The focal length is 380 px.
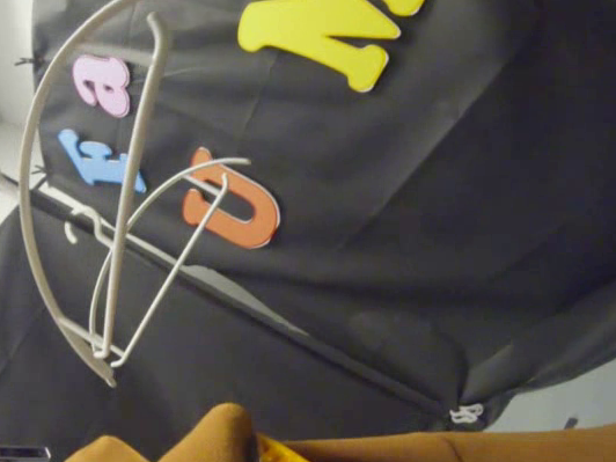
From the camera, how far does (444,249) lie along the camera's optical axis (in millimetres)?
855

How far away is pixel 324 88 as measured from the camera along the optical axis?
2.227 ft

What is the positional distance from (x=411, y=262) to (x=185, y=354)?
0.695 metres

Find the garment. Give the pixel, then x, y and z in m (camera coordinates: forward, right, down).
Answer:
[209, 455], at (0.102, -0.031, 0.087)

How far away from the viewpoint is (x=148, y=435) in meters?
1.006

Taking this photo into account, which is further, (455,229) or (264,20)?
(455,229)

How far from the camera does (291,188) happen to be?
0.880 metres

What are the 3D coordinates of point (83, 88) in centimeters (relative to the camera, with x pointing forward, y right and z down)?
(85.4, -60.2, -49.9)

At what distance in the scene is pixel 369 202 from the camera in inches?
32.80

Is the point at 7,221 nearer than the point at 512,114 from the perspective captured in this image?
No

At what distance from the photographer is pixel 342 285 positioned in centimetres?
104.7

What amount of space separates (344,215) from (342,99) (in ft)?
1.054

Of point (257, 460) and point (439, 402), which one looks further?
point (439, 402)

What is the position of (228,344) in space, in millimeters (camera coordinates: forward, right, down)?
(981, -219, 361)

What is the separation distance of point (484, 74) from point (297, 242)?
0.673 meters

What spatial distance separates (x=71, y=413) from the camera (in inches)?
36.57

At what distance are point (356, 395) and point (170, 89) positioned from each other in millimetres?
1114

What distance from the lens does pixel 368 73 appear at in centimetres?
62.5
